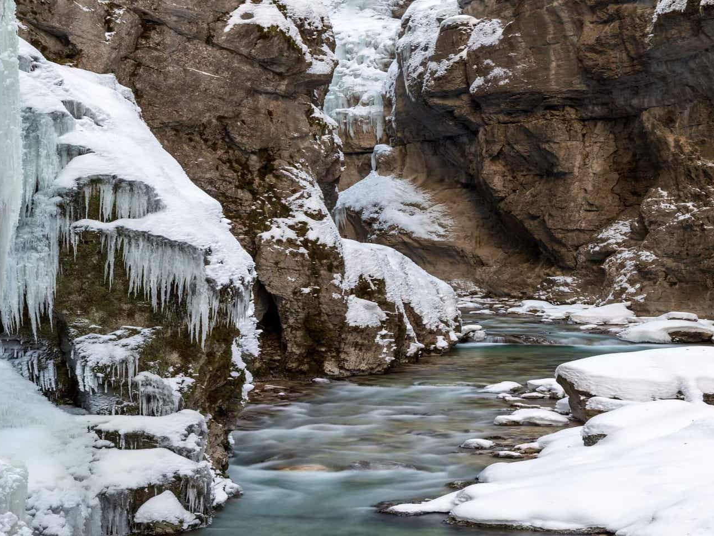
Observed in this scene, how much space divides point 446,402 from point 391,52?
1330 inches

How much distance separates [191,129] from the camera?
1356 cm

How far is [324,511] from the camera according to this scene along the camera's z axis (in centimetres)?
726

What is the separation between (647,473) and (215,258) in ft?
13.8

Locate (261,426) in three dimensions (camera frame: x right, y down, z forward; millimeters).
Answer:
(-1343, 2227, 10443)

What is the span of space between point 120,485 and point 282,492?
2391mm

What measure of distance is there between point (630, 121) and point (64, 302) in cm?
2483

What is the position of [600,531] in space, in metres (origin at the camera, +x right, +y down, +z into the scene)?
(1.85, 2.00, 5.72)

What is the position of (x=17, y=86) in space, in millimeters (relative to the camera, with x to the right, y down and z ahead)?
(-2591, -1380, 5634)

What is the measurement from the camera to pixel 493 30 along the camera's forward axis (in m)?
27.7

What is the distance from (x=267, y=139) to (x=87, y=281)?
8060mm

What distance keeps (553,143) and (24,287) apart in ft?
78.9

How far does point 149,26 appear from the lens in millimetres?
12772

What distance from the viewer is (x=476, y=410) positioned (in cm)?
1151

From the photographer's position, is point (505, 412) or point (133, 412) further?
point (505, 412)

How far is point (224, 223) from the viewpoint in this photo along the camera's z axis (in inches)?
299

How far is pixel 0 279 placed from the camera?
6.03 meters

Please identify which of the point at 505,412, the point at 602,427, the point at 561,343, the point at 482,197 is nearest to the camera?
the point at 602,427

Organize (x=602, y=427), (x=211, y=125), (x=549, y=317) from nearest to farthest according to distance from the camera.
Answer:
1. (x=602, y=427)
2. (x=211, y=125)
3. (x=549, y=317)

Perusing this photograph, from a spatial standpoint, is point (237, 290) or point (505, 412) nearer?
point (237, 290)

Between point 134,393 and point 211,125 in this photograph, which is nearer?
point 134,393

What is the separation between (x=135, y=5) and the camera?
12417mm

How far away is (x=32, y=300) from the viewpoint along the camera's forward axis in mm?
6396
